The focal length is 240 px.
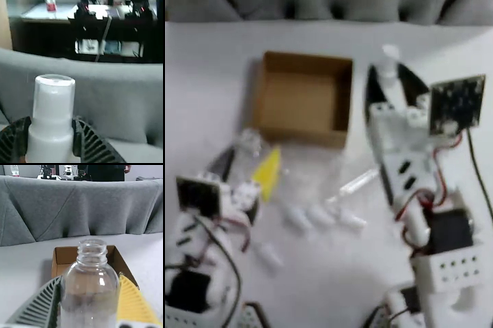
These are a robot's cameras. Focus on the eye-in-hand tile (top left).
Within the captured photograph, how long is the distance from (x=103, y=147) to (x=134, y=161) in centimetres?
43.8

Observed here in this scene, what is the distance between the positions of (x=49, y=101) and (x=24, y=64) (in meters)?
0.39

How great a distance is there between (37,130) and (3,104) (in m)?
0.46

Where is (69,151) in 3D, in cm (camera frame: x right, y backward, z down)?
(-0.7, -13.2, 3.9)

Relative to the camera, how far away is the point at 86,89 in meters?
0.49

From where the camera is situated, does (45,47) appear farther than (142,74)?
Yes

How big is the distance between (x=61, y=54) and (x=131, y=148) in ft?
5.02

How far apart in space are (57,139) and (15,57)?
1.314 feet

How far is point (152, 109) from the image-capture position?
1.594ft

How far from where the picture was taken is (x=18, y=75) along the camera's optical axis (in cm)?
50.1

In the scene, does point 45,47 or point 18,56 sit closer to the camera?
point 18,56

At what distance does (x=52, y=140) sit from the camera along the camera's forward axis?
126mm

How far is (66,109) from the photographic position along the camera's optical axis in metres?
0.13

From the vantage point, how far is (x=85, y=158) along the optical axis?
10.3cm

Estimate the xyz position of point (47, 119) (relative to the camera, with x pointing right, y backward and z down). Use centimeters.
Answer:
(-1.8, -12.5, 2.0)

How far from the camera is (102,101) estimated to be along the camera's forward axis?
493 mm

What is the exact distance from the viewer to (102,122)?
521mm

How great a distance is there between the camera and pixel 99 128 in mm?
534

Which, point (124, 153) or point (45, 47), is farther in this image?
point (45, 47)

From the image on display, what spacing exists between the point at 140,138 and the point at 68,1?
6.628ft

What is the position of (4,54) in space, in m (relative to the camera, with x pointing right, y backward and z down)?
(-0.163, -0.501, -0.056)
